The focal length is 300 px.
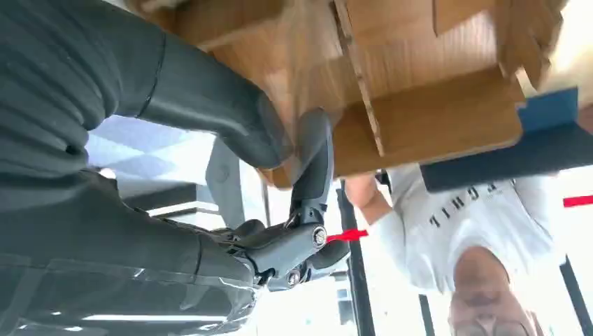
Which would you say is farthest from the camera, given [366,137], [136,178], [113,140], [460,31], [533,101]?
[136,178]

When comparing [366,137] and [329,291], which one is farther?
[329,291]

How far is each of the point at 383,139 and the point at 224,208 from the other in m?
1.183

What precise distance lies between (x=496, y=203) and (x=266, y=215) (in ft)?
3.459

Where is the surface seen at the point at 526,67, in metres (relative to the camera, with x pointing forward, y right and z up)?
(0.195, 0.150, 0.067)

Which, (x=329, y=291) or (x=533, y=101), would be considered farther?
(x=329, y=291)

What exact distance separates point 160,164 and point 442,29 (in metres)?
2.630

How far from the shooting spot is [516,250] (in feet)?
2.621

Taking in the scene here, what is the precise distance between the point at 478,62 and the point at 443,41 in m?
0.041

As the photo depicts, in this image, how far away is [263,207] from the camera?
158.3 centimetres

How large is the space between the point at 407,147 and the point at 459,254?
0.725m

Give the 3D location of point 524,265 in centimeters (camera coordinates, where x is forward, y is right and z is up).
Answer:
(79.3, 60.4, -25.3)

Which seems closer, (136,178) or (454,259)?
(454,259)

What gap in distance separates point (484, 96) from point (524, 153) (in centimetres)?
29.2

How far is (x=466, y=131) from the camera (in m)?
0.233

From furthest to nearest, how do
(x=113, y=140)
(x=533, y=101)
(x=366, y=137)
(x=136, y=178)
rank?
(x=136, y=178), (x=113, y=140), (x=533, y=101), (x=366, y=137)

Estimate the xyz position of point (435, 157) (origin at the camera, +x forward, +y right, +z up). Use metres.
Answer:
(0.237, 0.109, 0.010)

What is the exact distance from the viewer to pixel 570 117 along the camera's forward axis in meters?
0.456

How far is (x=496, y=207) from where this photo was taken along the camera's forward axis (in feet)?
2.715

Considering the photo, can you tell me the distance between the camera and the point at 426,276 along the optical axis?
0.858 metres

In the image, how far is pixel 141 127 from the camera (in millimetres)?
1931

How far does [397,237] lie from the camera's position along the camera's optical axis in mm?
890

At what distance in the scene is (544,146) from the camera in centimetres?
44.7
